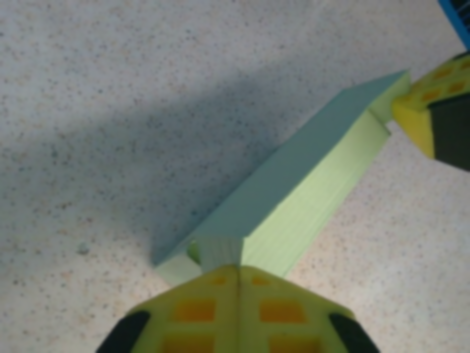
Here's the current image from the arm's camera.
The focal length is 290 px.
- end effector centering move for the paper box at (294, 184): 26 mm to the right, 7 mm up
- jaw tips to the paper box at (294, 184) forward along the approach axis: 54 mm
